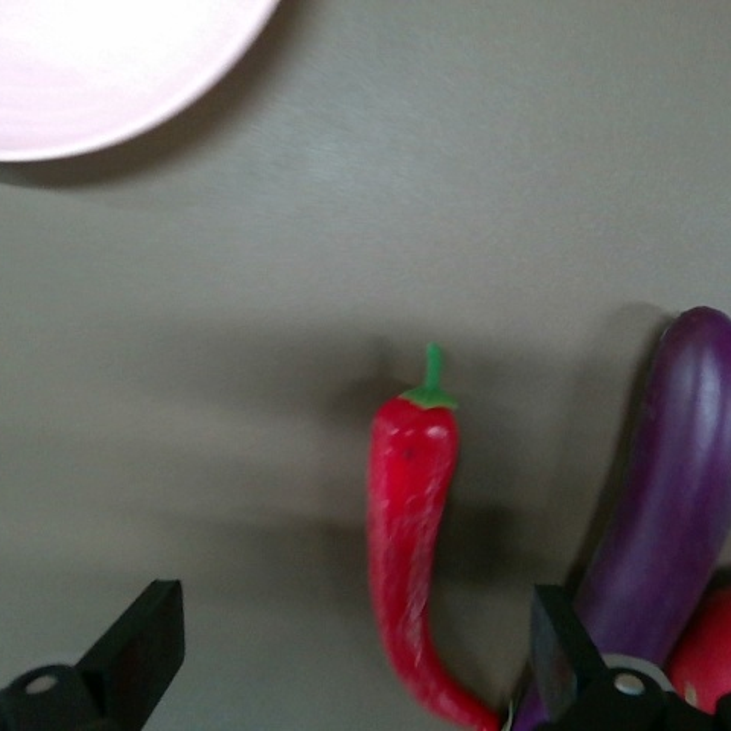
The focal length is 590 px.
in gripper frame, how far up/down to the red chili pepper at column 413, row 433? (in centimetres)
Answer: The gripper's vertical error to the red chili pepper at column 413, row 433, expressed in its own frame, is 3.8 centimetres up.
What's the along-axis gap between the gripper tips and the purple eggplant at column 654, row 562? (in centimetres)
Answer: It's 4.1 centimetres.
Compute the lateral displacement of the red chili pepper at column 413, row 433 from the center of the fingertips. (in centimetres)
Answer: Roughly 1.6 centimetres to the right for the red chili pepper at column 413, row 433.
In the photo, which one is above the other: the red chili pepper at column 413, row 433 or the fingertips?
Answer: The red chili pepper at column 413, row 433 appears above the fingertips in the photo.
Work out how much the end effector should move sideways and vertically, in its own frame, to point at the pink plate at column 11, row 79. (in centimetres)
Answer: To center the pink plate at column 11, row 79 on the tool axis, the gripper moves 11.3 centimetres to the left and 15.3 centimetres up.
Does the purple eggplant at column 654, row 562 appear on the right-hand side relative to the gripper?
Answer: yes
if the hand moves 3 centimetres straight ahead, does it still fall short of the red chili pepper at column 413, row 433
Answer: yes
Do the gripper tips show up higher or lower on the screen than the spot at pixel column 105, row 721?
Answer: The gripper tips are higher in the picture.
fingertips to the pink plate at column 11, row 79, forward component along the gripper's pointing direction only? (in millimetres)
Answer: Around 36 millimetres forward.
